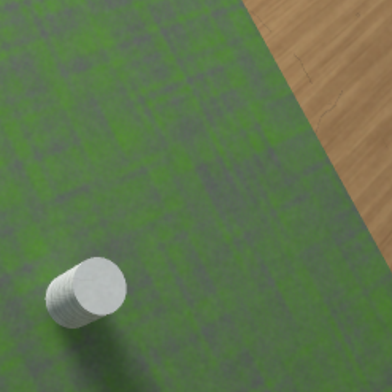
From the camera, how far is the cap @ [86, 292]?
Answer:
23 cm
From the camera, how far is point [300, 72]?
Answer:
32 cm
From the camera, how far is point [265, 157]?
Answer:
30 cm
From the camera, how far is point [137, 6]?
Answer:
30 cm
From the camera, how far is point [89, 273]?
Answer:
24 cm
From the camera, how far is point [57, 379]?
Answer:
24 cm
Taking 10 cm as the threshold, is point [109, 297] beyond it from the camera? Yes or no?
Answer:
yes
